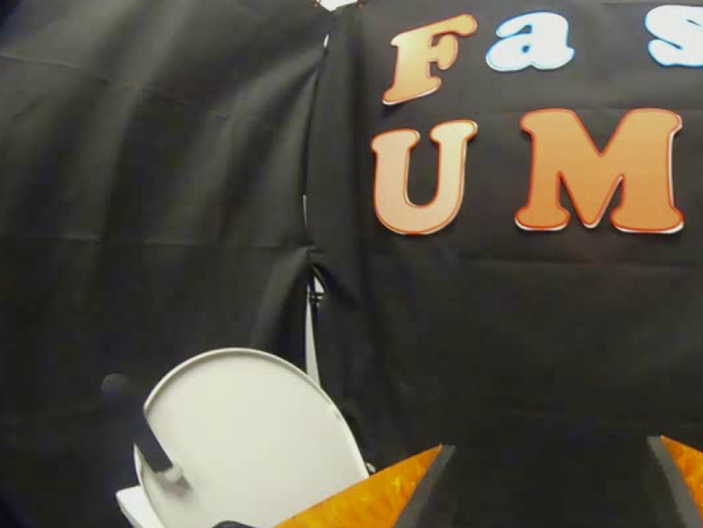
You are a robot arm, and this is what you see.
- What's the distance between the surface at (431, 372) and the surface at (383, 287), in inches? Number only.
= 12.2
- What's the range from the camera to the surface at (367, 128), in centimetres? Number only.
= 128.1
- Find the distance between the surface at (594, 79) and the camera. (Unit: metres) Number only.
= 0.833
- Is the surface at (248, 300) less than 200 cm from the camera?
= Yes
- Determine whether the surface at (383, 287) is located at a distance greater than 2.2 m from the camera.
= No
